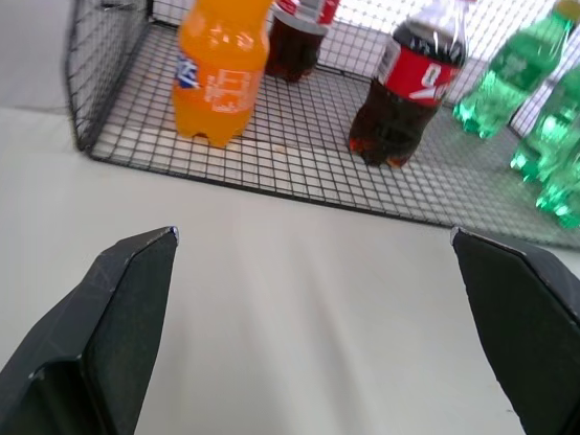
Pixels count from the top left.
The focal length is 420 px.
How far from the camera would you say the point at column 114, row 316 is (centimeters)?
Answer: 6.7 centimeters.
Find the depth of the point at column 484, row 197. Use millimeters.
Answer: 398 millimeters.
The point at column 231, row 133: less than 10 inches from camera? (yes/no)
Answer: No.
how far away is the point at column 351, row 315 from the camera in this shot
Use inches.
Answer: 9.4 inches.
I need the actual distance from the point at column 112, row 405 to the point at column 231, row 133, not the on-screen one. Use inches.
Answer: 10.6 inches.
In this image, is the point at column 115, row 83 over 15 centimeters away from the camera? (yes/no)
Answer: Yes.
